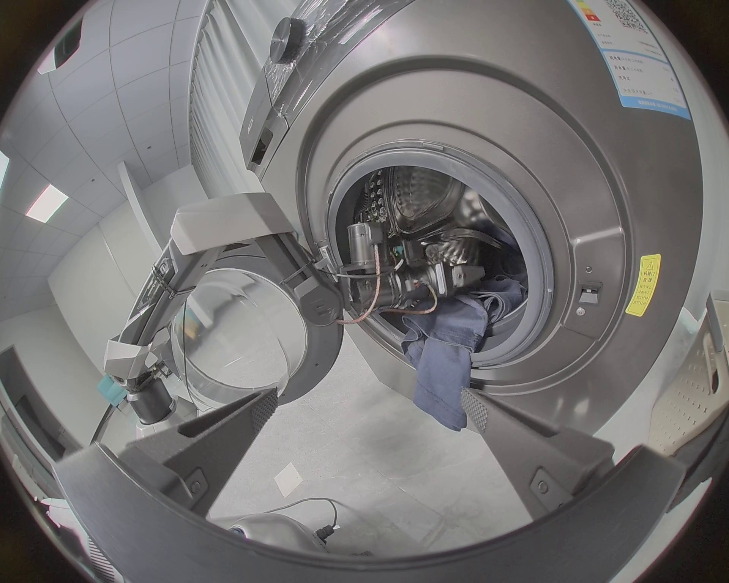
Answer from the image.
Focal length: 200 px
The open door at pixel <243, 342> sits 15.0 inches from the camera.
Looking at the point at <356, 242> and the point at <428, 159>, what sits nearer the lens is the point at <428, 159>.
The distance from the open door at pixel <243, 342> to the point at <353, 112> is 17.6 inches.
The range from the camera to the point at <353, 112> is 6.1 inches.
